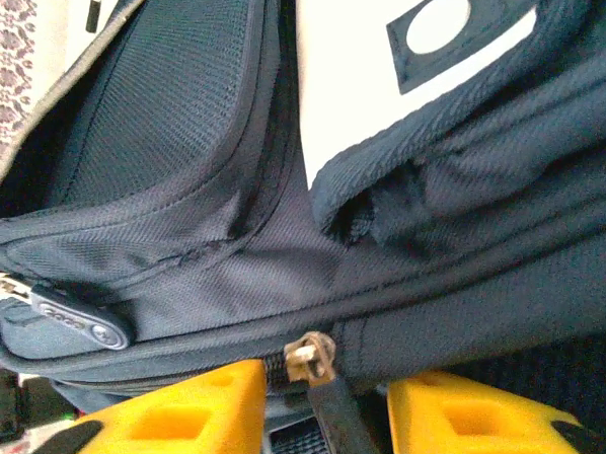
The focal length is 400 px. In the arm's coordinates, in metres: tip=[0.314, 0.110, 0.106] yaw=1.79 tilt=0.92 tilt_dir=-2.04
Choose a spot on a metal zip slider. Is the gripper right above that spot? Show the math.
Metal zip slider: pixel (309, 356)
Where the gripper would land: (327, 380)
Gap right in the image ≈ 0.005 m, after correcting for the viewing angle (in raw pixels, the point is left of the landing spot)
Gap up in the image ≈ 0.008 m
Image right, in the arm's axes = (cos(yaw), sin(yaw)) = (cos(1.79), sin(1.79)) = (-0.217, 0.976)
Image up, in the arm's axes = (-sin(yaw), cos(yaw)) = (-0.976, -0.217)
Move = gap right × image right + gap up × image up = 0.005 × (-0.217, 0.976) + 0.008 × (-0.976, -0.217) = (-0.009, 0.003) m
New position = tip + move = (0.314, 0.110) + (-0.009, 0.003) = (0.305, 0.113) m
Length of the move = √((-0.009)² + 0.003²) = 0.009 m
Lined up (within 0.02 m)? 0.009 < 0.02, so yes
